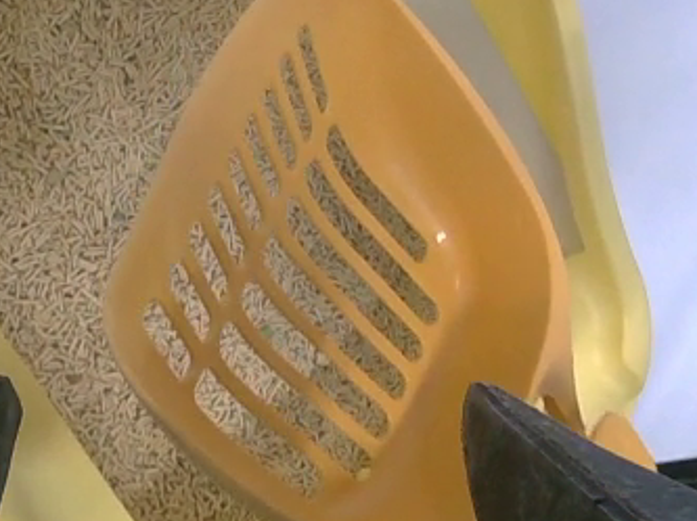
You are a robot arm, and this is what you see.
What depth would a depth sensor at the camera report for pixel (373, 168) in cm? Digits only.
18.9
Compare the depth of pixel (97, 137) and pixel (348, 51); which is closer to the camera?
pixel (348, 51)
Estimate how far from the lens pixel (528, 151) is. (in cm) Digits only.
35.3
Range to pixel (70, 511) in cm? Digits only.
19.3
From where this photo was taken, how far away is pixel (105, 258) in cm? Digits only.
30.6
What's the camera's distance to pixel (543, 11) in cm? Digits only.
30.0
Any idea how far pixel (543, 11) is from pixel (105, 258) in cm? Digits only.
18.2
